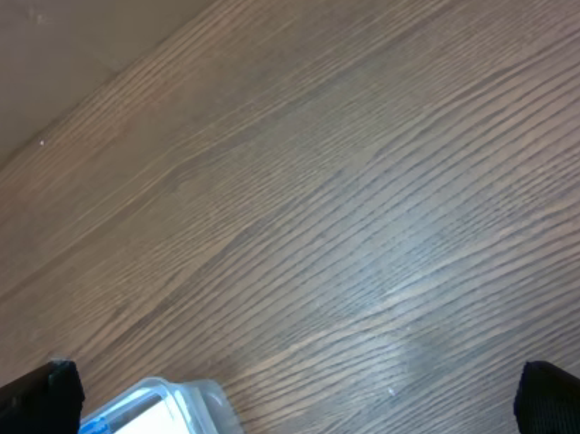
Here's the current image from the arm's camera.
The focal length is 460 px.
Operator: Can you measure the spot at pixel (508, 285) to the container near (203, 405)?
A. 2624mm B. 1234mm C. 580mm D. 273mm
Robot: D
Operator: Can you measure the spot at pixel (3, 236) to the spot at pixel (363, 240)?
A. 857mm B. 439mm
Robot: B
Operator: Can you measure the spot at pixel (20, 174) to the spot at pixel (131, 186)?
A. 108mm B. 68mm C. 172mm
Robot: C
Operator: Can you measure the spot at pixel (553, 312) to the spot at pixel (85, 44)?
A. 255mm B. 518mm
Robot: B
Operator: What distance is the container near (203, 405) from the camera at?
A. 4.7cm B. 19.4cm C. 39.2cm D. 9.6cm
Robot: C
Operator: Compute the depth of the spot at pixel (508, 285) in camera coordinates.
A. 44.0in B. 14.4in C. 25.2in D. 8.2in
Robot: B
